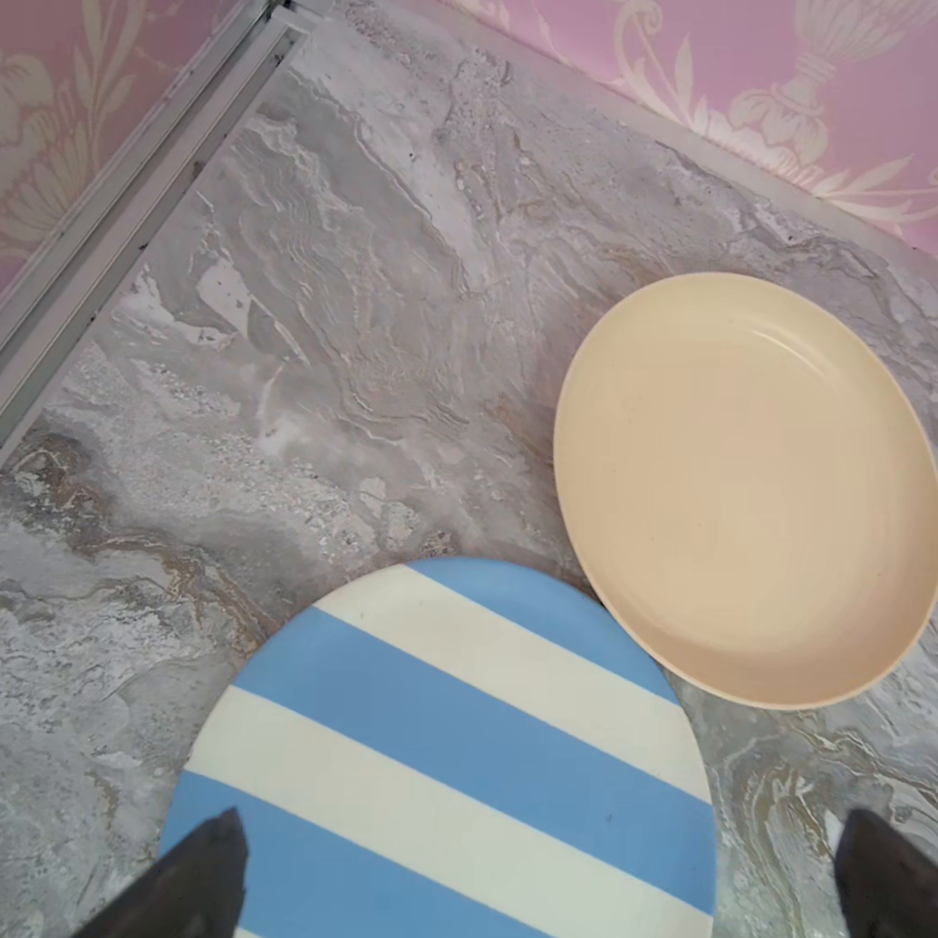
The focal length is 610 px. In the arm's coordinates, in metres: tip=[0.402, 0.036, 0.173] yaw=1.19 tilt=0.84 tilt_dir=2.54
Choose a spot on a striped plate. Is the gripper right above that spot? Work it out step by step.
Striped plate: at (449, 762)
Spot straight below the gripper: (440, 778)
Gap right in the image ≈ 0.003 m
Gap up in the image ≈ 0.006 m
Image right, in the arm's axes = (cos(yaw), sin(yaw)) = (cos(1.19), sin(1.19)) = (0.372, 0.928)
Image up, in the arm's axes = (-sin(yaw), cos(yaw)) = (-0.928, 0.372)
Move = gap right · image right + gap up · image up = 0.003 · (0.372, 0.928) + 0.006 · (-0.928, 0.372) = (-0.004, 0.005) m
Target = tip + move = (0.402, 0.036) + (-0.004, 0.005) = (0.398, 0.041) m
Distance to move = √((-0.004)² + 0.005²) = 0.006 m
Lined up (within 0.02 m)? 0.006 < 0.02, so yes
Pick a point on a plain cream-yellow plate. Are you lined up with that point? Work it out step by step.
Plain cream-yellow plate: at (749, 490)
Spot straight below the gripper: (440, 778)
Gap right in the image ≈ 0.147 m
Gap up in the image ≈ 0.121 m
Image right, in the arm's axes = (cos(yaw), sin(yaw)) = (cos(1.19), sin(1.19)) = (0.372, 0.928)
Image up, in the arm's axes = (-sin(yaw), cos(yaw)) = (-0.928, 0.372)
Move = gap right · image right + gap up · image up = 0.147 · (0.372, 0.928) + 0.121 · (-0.928, 0.372) = (-0.058, 0.181) m
Target = tip + move = (0.402, 0.036) + (-0.058, 0.181) = (0.344, 0.217) m
Distance to move = √((-0.058)² + 0.181²) = 0.190 m
Lined up (within 0.02 m)? 0.190 ≥ 0.02, so no
